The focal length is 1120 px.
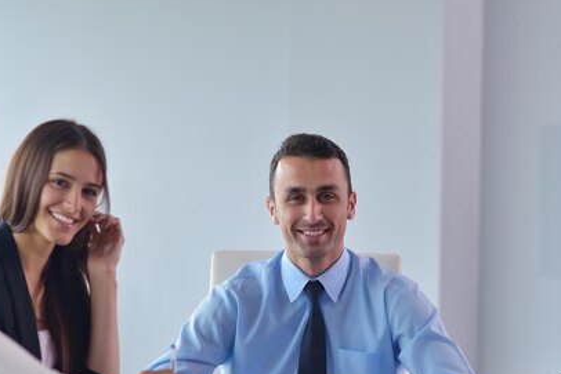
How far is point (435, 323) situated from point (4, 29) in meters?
3.34

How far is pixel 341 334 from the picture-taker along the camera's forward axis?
2915mm

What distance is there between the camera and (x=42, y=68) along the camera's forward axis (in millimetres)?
5442

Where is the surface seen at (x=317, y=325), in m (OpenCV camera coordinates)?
(0.10, 0.36, 2.90)

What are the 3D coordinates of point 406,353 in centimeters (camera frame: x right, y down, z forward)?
(32, 43, 286)

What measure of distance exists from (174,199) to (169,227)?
13cm

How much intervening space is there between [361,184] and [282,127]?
50 cm

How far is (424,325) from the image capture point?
113 inches

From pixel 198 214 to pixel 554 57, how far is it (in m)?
1.69

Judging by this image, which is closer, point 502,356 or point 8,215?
point 8,215

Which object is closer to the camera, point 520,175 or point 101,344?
point 101,344

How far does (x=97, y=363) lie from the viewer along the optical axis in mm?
2823

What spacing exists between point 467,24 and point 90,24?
1831 millimetres

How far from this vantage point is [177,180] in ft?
16.7

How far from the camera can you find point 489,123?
183 inches

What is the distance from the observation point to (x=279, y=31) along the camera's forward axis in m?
4.98

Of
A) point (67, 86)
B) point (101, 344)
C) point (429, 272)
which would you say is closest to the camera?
point (101, 344)

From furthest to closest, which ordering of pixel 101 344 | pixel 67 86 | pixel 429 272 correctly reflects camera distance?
pixel 67 86 > pixel 429 272 > pixel 101 344

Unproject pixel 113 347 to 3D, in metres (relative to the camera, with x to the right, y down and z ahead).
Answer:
(-0.42, 0.41, 2.84)

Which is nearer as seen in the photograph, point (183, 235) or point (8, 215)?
point (8, 215)

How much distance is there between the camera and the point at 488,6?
4673 millimetres

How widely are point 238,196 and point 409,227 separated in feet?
2.76

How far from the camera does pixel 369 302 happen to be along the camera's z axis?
295 centimetres
